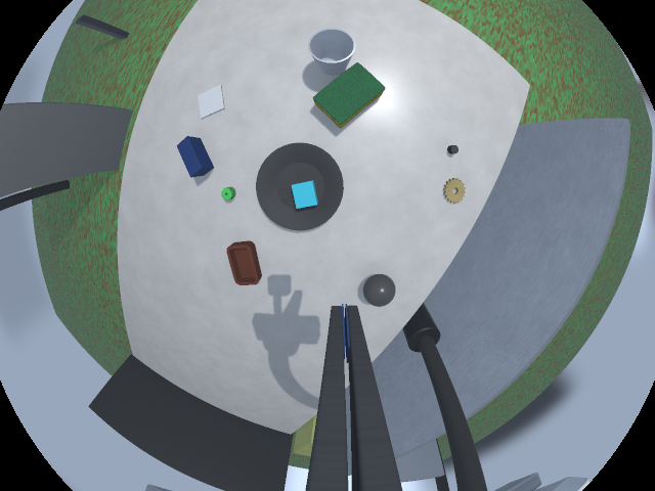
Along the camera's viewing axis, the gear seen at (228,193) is 39.1cm out.
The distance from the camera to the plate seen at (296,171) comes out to 38.8cm.
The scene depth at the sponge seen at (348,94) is 30.5cm.
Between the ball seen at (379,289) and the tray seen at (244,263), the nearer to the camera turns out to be the ball.
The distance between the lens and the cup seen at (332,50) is 29.4cm.
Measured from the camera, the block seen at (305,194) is 37.9cm away.
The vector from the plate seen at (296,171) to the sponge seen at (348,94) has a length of 16.8cm.
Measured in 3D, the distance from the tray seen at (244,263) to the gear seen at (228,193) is 15.5cm.
